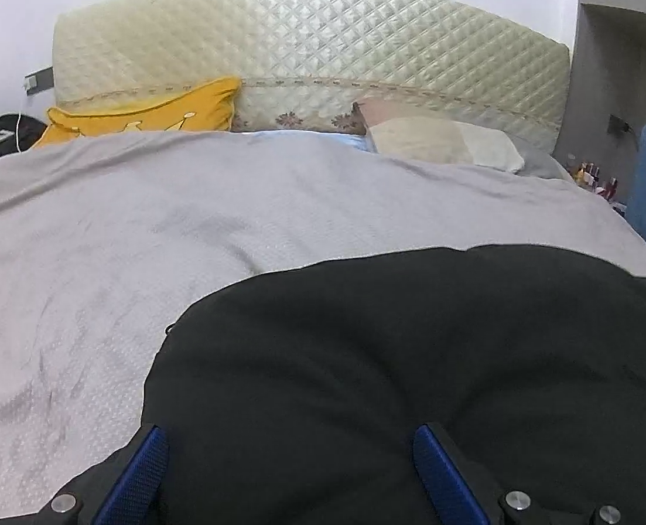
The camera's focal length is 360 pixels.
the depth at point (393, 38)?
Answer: 93.3 cm
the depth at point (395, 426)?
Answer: 11.1 cm
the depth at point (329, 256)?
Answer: 39.5 cm
